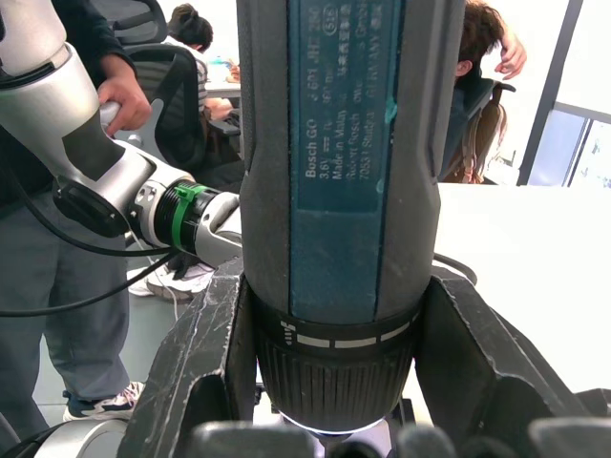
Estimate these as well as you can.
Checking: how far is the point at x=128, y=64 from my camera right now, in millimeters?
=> Around 617 millimeters.
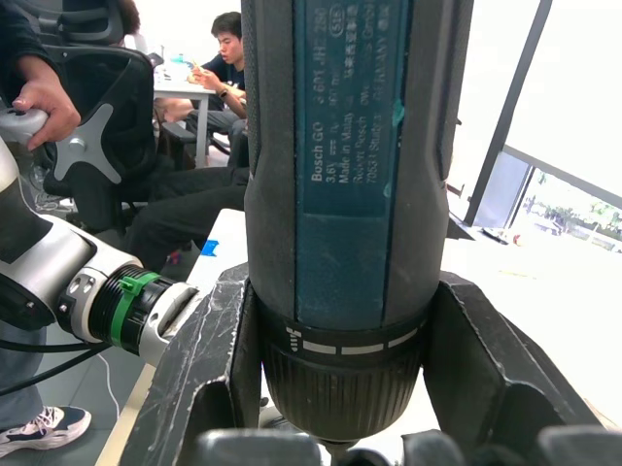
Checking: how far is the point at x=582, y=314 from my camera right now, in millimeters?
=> Around 477 millimeters.
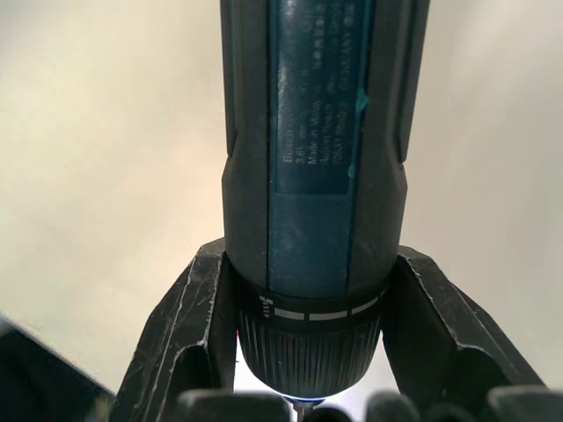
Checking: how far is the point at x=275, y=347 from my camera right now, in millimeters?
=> Around 77 millimeters.
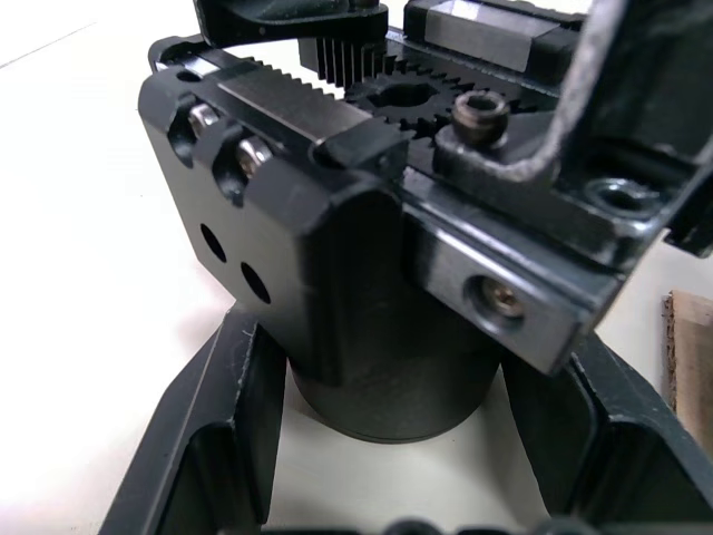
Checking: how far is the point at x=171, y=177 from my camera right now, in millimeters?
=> Around 62 millimeters.
